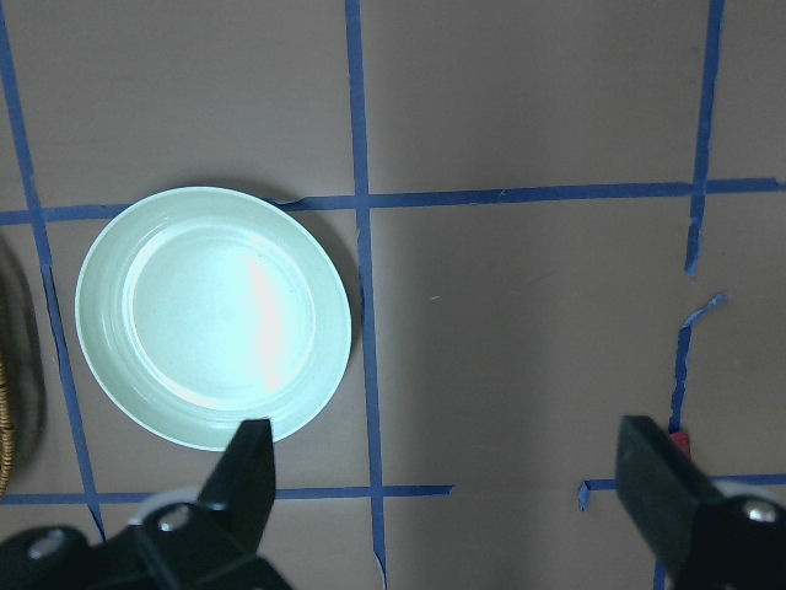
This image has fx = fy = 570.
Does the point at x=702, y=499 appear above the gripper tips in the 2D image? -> No.
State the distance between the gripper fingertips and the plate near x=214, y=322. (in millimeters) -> From the fingertips, the distance to the plate comes to 310 millimeters.
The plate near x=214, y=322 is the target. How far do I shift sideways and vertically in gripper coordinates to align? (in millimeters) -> To center the plate near x=214, y=322 on the tool axis, the gripper moves 158 millimeters left and 39 millimeters down.
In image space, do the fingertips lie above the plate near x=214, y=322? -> No.
